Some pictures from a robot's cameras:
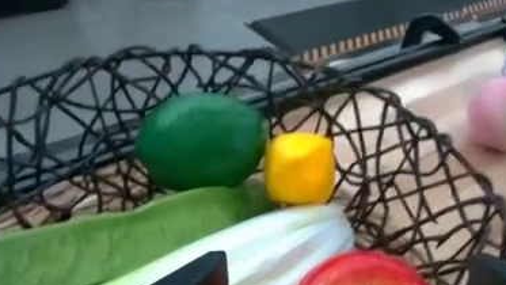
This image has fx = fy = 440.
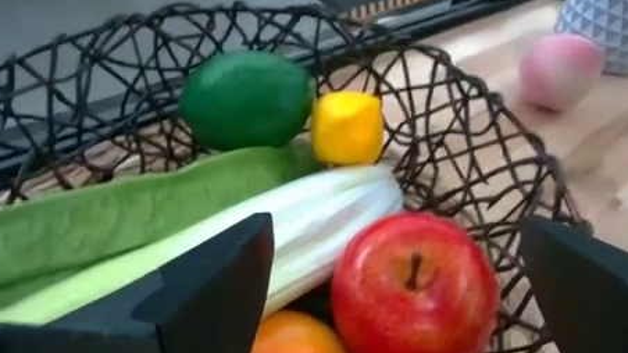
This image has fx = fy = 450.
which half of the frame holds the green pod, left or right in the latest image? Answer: Left.
